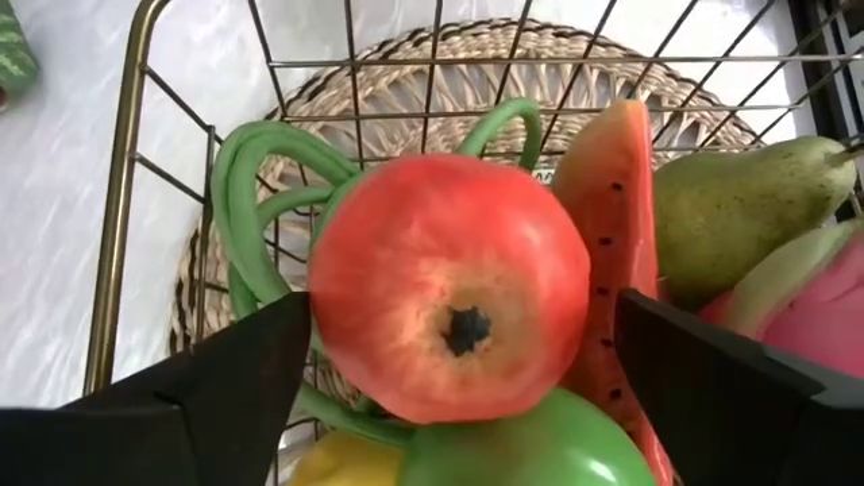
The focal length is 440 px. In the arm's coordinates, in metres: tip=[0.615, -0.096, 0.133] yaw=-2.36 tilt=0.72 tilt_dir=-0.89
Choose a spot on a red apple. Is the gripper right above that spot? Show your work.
Red apple: pixel (452, 304)
Going straight down, the gripper lands at: (473, 314)
Offset right in the picture ≈ -0.008 m
Offset up in the picture ≈ -0.001 m
Picture right, in the arm's axes = (cos(yaw), sin(yaw)) = (cos(-2.36), sin(-2.36)) = (-0.710, -0.704)
Picture up, in the arm's axes = (-sin(yaw), cos(yaw)) = (0.704, -0.710)
Move = offset right × picture right + offset up × picture up = -0.008 × (-0.710, -0.704) + (-0.001) × (0.704, -0.710) = (0.005, 0.006) m
New position = tip + move = (0.615, -0.096) + (0.005, 0.006) = (0.620, -0.090) m
Length of the move = √(0.005² + 0.006²) = 0.008 m
Lined up (within 0.02 m)? 0.008 < 0.02, so yes
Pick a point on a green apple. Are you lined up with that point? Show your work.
Green apple: pixel (525, 452)
Going straight down, the gripper lands at: (473, 314)
Offset right in the picture ≈ 0.011 m
Offset up in the picture ≈ -0.032 m
Picture right, in the arm's axes = (cos(yaw), sin(yaw)) = (cos(-2.36), sin(-2.36)) = (-0.710, -0.704)
Picture up, in the arm's axes = (-sin(yaw), cos(yaw)) = (0.704, -0.710)
Move = offset right × picture right + offset up × picture up = 0.011 × (-0.710, -0.704) + (-0.032) × (0.704, -0.710) = (-0.030, 0.015) m
New position = tip + move = (0.615, -0.096) + (-0.030, 0.015) = (0.585, -0.081) m
Length of the move = √((-0.030)² + 0.015²) = 0.034 m
Lined up (within 0.02 m)? 0.034 ≥ 0.02, so no
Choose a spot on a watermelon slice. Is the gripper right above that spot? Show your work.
Watermelon slice: pixel (614, 231)
Going straight down, the gripper lands at: (473, 314)
Offset right in the picture ≈ 0.051 m
Offset up in the picture ≈ 0.031 m
Picture right, in the arm's axes = (cos(yaw), sin(yaw)) = (cos(-2.36), sin(-2.36)) = (-0.710, -0.704)
Picture up, in the arm's axes = (-sin(yaw), cos(yaw)) = (0.704, -0.710)
Move = offset right × picture right + offset up × picture up = 0.051 × (-0.710, -0.704) + 0.031 × (0.704, -0.710) = (-0.014, -0.058) m
New position = tip + move = (0.615, -0.096) + (-0.014, -0.058) = (0.601, -0.154) m
Length of the move = √((-0.014)² + (-0.058)²) = 0.060 m
Lined up (within 0.02 m)? 0.060 ≥ 0.02, so no
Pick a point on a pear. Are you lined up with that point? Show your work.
Pear: pixel (736, 196)
Going straight down, the gripper lands at: (473, 314)
Offset right in the picture ≈ 0.104 m
Offset up in the picture ≈ 0.050 m
Picture right, in the arm's axes = (cos(yaw), sin(yaw)) = (cos(-2.36), sin(-2.36)) = (-0.710, -0.704)
Picture up, in the arm's axes = (-sin(yaw), cos(yaw)) = (0.704, -0.710)
Move = offset right × picture right + offset up × picture up = 0.104 × (-0.710, -0.704) + 0.050 × (0.704, -0.710) = (-0.039, -0.109) m
New position = tip + move = (0.615, -0.096) + (-0.039, -0.109) = (0.576, -0.205) m
Length of the move = √((-0.039)² + (-0.109)²) = 0.116 m
Lined up (within 0.02 m)? 0.116 ≥ 0.02, so no
